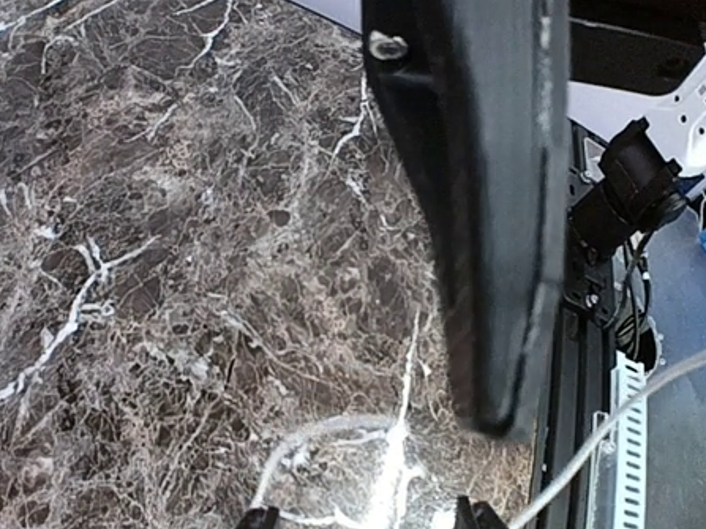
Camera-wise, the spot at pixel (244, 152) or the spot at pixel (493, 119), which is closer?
the spot at pixel (493, 119)
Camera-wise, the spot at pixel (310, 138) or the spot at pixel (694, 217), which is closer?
the spot at pixel (310, 138)
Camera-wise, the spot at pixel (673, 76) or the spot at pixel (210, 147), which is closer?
the spot at pixel (673, 76)
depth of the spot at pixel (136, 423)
about 284 millimeters
